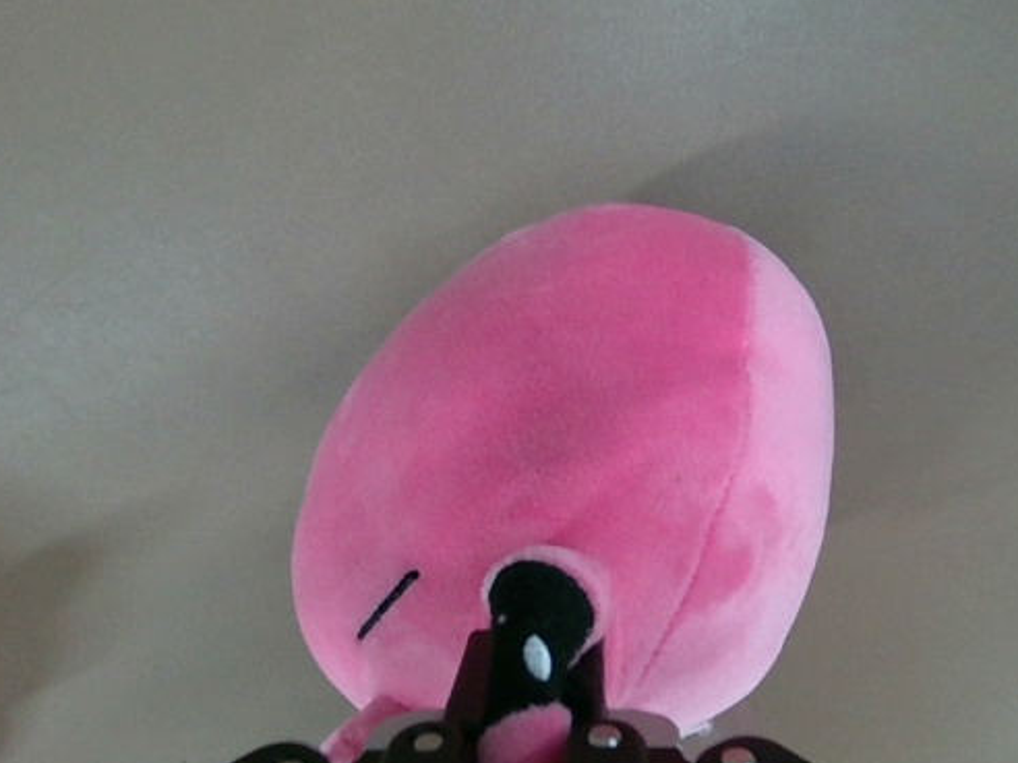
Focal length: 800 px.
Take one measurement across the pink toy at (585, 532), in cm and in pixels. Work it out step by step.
Real size ≈ 11.3 cm
Endpoints: (365, 372), (768, 665)
Size in the image = √((768 - 365)² + (665 - 372)²) = 498 px
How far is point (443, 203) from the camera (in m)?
0.302
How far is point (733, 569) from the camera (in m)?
0.167
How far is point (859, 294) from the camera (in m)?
0.299
